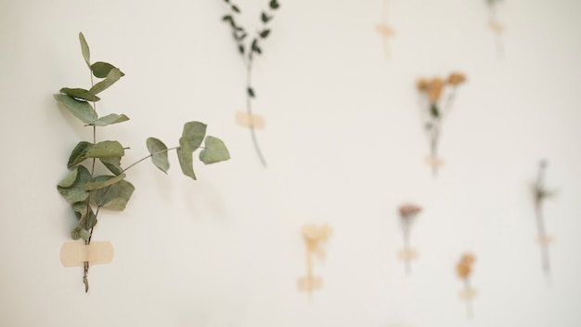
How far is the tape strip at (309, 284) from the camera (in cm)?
111.5
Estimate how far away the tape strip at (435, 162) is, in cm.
148.4
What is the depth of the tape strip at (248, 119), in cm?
107.8
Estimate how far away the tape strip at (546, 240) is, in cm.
172.4
